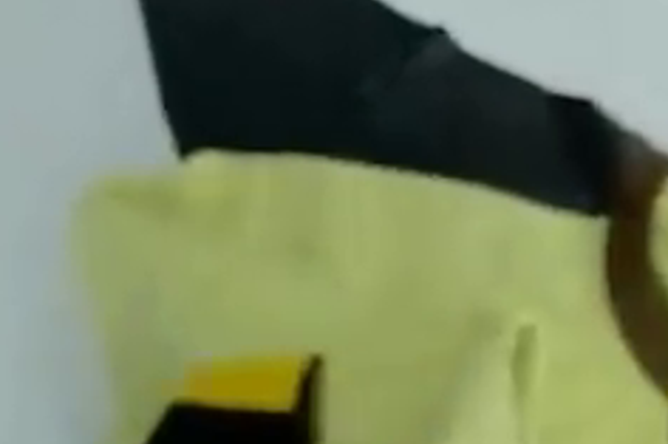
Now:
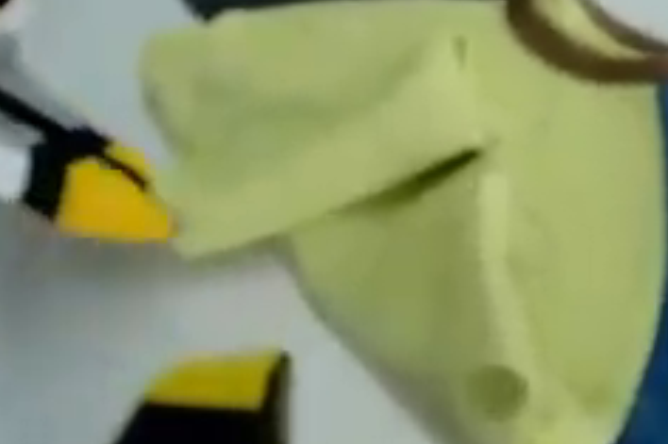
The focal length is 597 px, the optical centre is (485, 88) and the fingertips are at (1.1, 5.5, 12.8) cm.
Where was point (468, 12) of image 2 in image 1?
[547, 251]
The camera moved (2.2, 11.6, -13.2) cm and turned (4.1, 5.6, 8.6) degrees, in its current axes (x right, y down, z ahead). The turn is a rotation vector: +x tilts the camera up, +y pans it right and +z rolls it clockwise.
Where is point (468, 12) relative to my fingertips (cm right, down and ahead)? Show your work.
In image 1: (547, 251)
Lens distortion: small
Without the rotation = (547, 251) rotated by (-4.1, -5.6, -8.6) degrees = (517, 289)
Shift in y = 289 - 12 = 277 px
Pixels from centre = 289 - 88 = 201 px
Depth = (focal length * move down - pixels from centre * move ahead) / shift = (597 * 11.6 - 201 * (-13.2)) / 277 = (6925.2 - (-2653.2)) / 277 = 9578.4 / 277 = 34.6 cm
Right of the camera = (x - centre x) * depth / focal length = (468 - 485) * 34.6 / 597 = -1.0 cm
Down from the camera = (y - centre y) * depth / focal length = (12 - 88) * 34.6 / 597 = -4.4 cm
Offset = (right, down, depth) - fingertips = (-1.0, -4.4, 34.6) - (1.1, 5.5, 12.8) = (-2.1, -9.9, 21.8) cm
Would closing now pinch that exact spot? no
